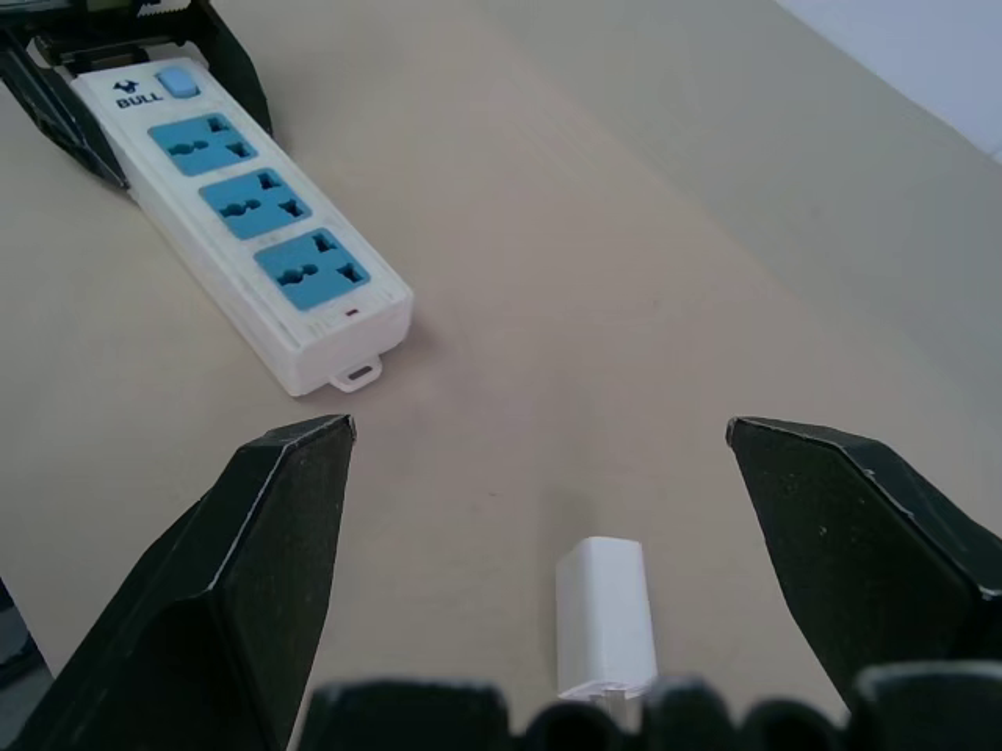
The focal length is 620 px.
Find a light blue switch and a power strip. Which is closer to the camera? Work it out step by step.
Light blue switch: pixel (176, 79), depth ≈ 26.7 cm
Power strip: pixel (279, 258), depth ≈ 22.7 cm
Compare the depths: 22.7 < 26.7
Closer: power strip
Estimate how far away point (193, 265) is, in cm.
24.8
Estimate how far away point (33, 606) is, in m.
0.183
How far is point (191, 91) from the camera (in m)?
0.267
